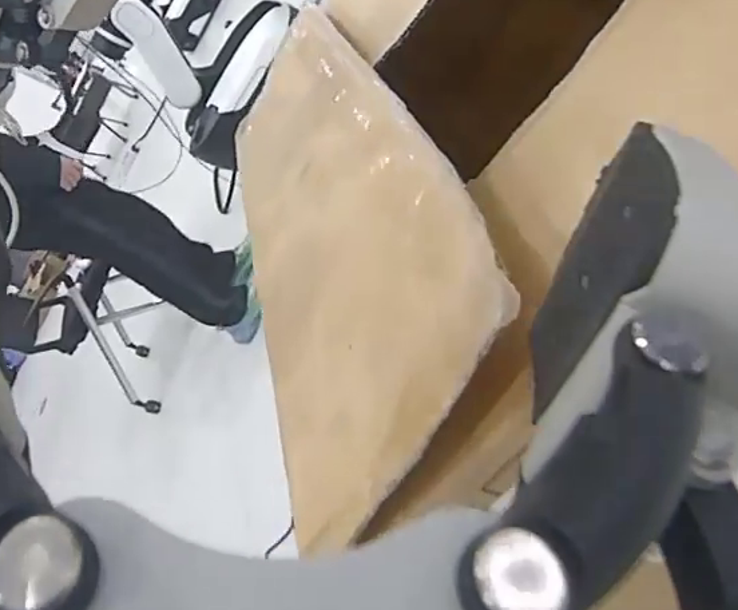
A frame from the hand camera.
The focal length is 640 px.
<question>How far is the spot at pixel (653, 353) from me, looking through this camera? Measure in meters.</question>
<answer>0.081 meters</answer>
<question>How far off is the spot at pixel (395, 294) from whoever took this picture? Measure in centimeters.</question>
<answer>21.4 centimeters</answer>
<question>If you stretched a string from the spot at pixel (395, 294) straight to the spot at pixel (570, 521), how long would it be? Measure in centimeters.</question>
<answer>14.4 centimeters</answer>
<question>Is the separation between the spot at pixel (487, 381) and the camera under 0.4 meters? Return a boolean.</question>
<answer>True</answer>
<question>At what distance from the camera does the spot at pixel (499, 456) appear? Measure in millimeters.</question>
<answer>176 millimeters</answer>
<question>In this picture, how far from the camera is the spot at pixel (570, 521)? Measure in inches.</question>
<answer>2.9 inches</answer>
